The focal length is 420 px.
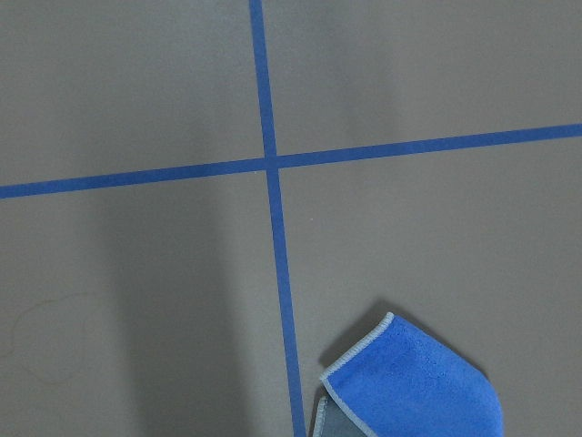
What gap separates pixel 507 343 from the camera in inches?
13.70

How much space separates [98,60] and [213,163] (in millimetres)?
123

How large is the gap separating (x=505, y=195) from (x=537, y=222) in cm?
3.5

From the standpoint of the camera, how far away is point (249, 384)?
0.35m

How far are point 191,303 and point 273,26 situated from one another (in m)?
0.23

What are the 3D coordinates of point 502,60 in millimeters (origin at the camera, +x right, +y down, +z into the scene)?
(169, -126, 338)

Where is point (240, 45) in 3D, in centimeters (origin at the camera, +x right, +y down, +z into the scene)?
(-4.1, -13.7, 33.7)

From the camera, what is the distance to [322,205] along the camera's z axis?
1.122ft

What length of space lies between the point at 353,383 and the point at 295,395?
54 millimetres

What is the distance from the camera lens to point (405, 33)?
0.34 m

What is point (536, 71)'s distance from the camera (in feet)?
1.11

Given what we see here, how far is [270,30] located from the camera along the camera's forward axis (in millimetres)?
336

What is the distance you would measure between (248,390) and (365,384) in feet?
0.32

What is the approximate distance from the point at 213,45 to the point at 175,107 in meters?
0.06

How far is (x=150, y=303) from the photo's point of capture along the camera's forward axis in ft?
1.13

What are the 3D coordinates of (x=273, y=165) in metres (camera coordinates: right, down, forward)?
(-0.015, -0.042, 0.340)

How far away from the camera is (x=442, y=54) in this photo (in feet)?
1.11

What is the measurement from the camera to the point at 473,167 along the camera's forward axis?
34.1cm
